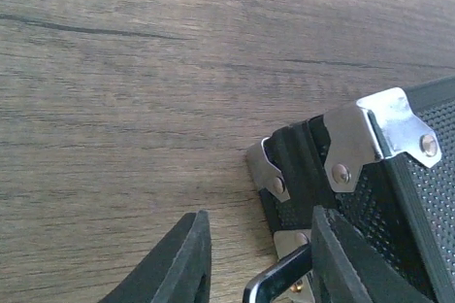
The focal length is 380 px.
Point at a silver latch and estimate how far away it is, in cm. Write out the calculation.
Location: (377, 126)
Endpoints: (328, 153), (425, 123)
Apparent span = √((425 - 328)² + (153 - 123)²) = 102 px
Real span ≈ 2.6 cm
Depth = focal length · real span / apparent span = 380 · 2.6 / 102 = 9.7 cm
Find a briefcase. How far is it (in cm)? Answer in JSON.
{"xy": [434, 179], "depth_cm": 9.6}
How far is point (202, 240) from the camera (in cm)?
9.0
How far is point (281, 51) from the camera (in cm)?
16.9
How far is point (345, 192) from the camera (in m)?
0.102
